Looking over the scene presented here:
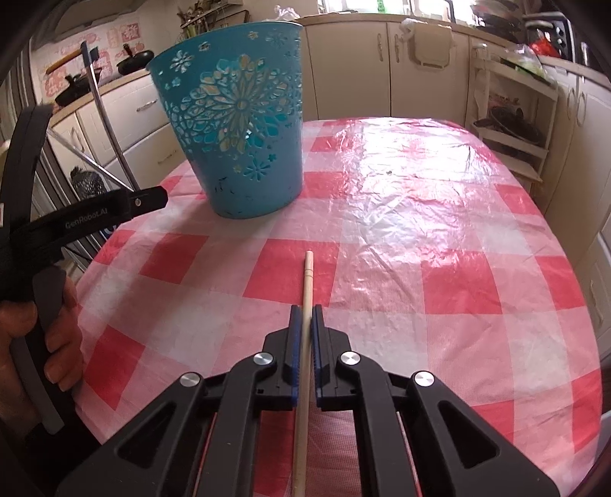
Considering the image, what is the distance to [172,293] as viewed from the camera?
0.157m

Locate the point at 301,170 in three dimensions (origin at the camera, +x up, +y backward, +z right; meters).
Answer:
(0.082, -0.213, -0.006)

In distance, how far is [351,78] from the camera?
0.857 meters

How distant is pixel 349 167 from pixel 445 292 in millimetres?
176

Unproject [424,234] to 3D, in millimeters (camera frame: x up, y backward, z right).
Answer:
(17, -166, 90)

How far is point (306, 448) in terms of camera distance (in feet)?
0.267

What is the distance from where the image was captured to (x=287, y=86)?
0.464 ft

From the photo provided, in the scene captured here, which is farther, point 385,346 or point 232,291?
point 232,291

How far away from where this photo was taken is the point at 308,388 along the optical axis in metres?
0.104

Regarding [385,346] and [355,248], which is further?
[355,248]

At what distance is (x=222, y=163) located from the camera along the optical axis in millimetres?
163

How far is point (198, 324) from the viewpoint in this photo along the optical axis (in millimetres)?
137

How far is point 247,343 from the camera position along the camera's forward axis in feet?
0.411

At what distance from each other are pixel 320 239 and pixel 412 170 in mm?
147

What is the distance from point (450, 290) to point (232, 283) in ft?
0.481

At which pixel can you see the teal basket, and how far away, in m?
(245, 127), 0.146 m

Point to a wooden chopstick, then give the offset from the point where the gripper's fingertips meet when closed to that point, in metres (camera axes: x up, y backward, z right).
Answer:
[306, 283], offset (0.019, -0.017, -0.002)

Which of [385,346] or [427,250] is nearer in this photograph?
[385,346]

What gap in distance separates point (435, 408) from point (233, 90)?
0.190 metres
